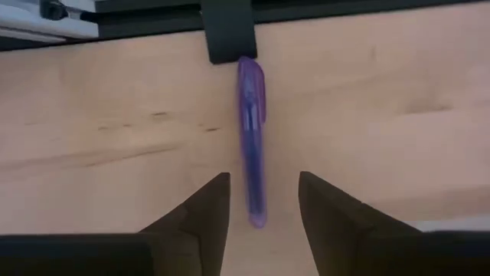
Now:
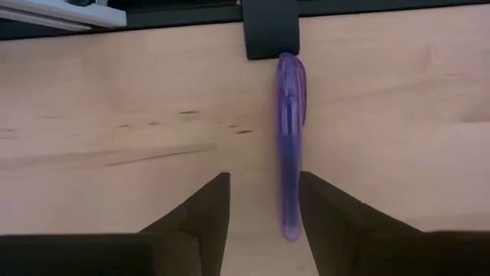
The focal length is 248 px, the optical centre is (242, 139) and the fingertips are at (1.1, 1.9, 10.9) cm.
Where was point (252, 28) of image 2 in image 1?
[212, 36]
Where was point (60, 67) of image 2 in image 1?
[39, 76]
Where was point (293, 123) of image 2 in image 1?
[254, 123]
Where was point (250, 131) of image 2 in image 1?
[217, 129]
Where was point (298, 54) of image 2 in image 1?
[257, 58]
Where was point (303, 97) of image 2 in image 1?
[262, 98]
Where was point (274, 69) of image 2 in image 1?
[235, 72]
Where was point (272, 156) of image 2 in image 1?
[238, 151]
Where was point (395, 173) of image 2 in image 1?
[353, 160]
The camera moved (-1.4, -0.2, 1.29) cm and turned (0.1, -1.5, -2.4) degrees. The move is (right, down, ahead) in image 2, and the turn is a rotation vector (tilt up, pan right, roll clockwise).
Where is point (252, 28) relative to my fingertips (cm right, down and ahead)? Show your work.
In image 1: (212, 36)
Lens distortion: small
With the camera's turn undone = (212, 36) rotated by (-0.1, 1.5, 2.4) degrees = (223, 36)
Shift in x = 223 - 252 = -29 px
Pixels from centre = 223 - 242 = -19 px
Depth = (focal length · move right - pixels from centre · move ahead) / shift = (248 · (-1.4) - (-19) · 1.29) / (-29) = (-347.2 - (-24.51)) / (-29) = -322.69 / (-29) = 11.1 cm
Right of the camera = (x - centre x) · depth / focal length = (252 - 242) · 11.1 / 248 = 0.4 cm
Down from the camera = (y - centre y) · depth / focal length = (28 - 139) · 11.1 / 248 = -5.0 cm
From the fingertips = (right, down, depth) - fingertips = (0.4, -5.0, 11.1) - (1.1, 1.9, 10.9) = (-0.7, -6.9, 0.2) cm
Is that point where the fingertips would close? no
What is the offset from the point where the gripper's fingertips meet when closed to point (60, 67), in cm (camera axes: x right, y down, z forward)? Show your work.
In image 1: (39, 76)
Lens distortion: small
With the camera's turn undone = (39, 76) rotated by (-0.1, 1.5, 2.4) degrees = (52, 70)
Shift in x = 52 - 60 = -8 px, too small to triangulate
Depth ≈ 12.2 cm
Right of the camera ≈ -9.1 cm
Down from the camera ≈ -3.6 cm
From the fingertips = (right, down, depth) - fingertips = (-9.1, -3.6, 12.2) - (1.1, 1.9, 10.9) = (-10.2, -5.5, 1.3) cm
Is that point where the fingertips would close? no
